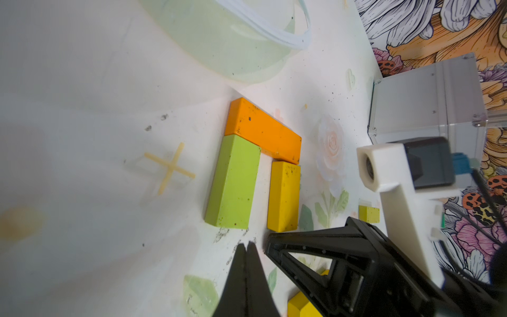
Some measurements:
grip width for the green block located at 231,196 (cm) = 3
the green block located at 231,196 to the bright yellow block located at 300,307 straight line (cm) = 14
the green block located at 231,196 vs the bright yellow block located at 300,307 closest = green block
